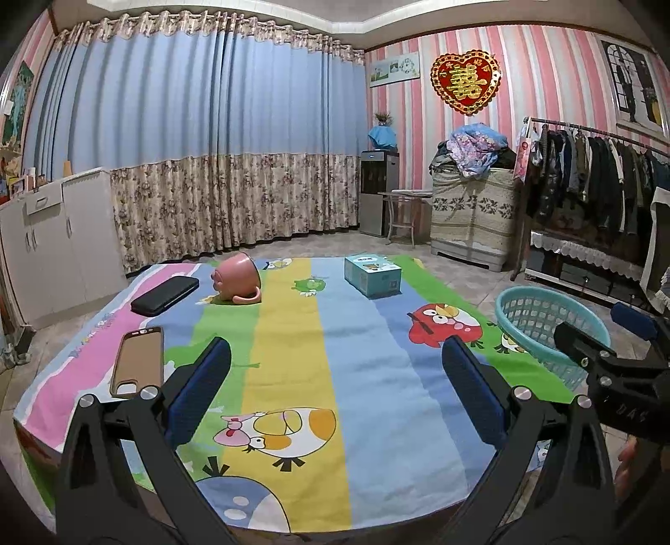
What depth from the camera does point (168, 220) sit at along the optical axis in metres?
1.948

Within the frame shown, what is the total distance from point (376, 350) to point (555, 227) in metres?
2.397

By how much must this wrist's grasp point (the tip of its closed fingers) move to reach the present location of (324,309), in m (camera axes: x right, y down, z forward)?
(-0.016, 0.034, 0.281)

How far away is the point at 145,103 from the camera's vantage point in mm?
1450

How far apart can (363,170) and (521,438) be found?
3.218 m

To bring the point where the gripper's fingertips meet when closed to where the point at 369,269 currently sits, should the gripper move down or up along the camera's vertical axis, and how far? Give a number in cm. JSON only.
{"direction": "up", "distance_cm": 2.9}

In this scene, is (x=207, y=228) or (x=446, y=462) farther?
(x=207, y=228)

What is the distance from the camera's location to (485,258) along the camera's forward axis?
6.396ft

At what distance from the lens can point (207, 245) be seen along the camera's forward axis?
226.4 centimetres

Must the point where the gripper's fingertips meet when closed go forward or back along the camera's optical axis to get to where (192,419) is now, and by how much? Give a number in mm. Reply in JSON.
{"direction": "back", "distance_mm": 63}

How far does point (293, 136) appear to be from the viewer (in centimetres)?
252.7

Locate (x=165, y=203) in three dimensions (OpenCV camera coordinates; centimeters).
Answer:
(-149.6, -56.1, 188.8)

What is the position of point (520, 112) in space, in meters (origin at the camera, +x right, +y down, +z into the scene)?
(1.762, -1.458, 1.649)

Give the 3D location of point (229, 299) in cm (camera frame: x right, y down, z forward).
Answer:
(-18.6, 5.7, 43.1)

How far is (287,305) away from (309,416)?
237 millimetres

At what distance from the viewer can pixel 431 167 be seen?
215.8 cm

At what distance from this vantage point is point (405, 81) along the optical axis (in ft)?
8.119

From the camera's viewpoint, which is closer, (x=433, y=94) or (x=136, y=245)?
(x=136, y=245)

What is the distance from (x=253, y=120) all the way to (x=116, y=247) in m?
1.735

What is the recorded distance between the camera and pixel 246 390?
0.239 metres

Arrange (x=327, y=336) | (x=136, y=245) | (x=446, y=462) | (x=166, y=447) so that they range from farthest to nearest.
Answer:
(x=136, y=245)
(x=327, y=336)
(x=446, y=462)
(x=166, y=447)

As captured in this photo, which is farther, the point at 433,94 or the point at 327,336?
the point at 433,94

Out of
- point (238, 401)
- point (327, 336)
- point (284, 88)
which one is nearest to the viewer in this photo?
point (238, 401)

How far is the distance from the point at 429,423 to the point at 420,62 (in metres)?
3.385

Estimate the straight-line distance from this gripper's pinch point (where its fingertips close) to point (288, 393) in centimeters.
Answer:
15.0

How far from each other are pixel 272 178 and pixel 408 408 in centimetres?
265.7

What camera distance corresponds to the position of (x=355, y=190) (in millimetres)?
3196
